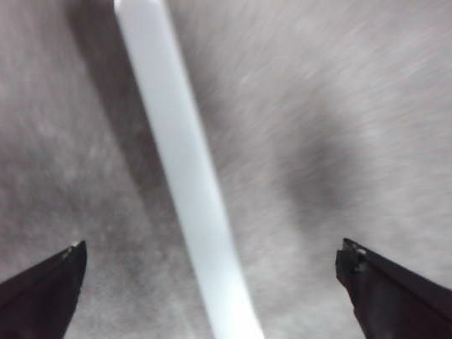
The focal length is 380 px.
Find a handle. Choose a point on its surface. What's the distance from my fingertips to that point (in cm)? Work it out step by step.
Where the fingertips would meet: at (213, 253), depth ≈ 13.3 cm
Handle: at (186, 184), depth ≈ 16.5 cm
Forward = object depth − fingertip depth = 16.5 − 13.3 = 3.2 cm
Right of the fingertips ≈ -1.2 cm
Down from the fingertips ≈ -2.3 cm
Distance = √(forward² + right² + down²) = √(3.2² + (-1.2)² + (-2.3)²) = 4.1 cm
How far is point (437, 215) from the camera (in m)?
0.178
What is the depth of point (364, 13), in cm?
18.4
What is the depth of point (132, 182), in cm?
16.6
